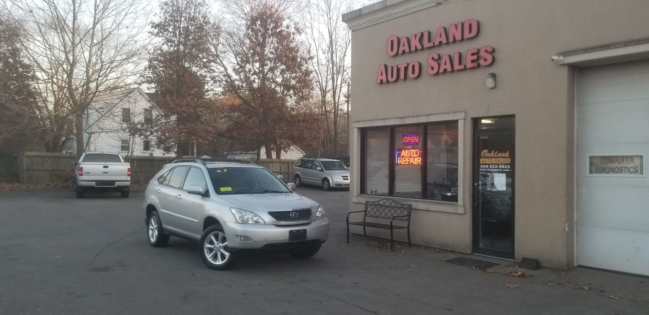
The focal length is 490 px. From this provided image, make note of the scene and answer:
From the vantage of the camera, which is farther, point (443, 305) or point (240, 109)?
point (240, 109)

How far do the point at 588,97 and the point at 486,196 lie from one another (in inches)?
93.5

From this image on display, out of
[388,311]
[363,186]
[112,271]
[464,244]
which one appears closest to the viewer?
[388,311]

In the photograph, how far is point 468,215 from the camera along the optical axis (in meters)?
8.97

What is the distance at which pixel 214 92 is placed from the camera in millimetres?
29156

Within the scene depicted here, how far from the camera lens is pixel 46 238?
10.2 metres

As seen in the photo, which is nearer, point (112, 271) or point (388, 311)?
point (388, 311)

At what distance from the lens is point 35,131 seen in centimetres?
2342

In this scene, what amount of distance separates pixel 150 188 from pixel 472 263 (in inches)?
252

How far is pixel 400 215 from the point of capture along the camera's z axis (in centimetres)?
1006

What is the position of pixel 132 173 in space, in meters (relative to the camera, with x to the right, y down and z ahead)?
(-10.77, 0.87, 27.25)

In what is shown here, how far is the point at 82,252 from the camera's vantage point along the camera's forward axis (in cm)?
880

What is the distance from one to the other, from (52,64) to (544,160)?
2229cm

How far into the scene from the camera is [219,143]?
3441 centimetres

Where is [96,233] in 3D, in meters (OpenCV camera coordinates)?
(-5.14, 1.72, 10.98)

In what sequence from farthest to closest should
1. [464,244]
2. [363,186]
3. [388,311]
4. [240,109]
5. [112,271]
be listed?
1. [240,109]
2. [363,186]
3. [464,244]
4. [112,271]
5. [388,311]

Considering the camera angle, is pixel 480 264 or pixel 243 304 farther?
pixel 480 264

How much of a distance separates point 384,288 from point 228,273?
2.39 metres

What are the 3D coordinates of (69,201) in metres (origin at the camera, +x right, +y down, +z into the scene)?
(-9.45, 1.62, 18.05)

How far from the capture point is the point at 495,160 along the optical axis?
880cm

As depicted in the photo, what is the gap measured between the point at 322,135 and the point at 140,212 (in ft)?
84.1

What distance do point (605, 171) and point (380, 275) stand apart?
3.88 metres

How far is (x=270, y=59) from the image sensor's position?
28859 millimetres
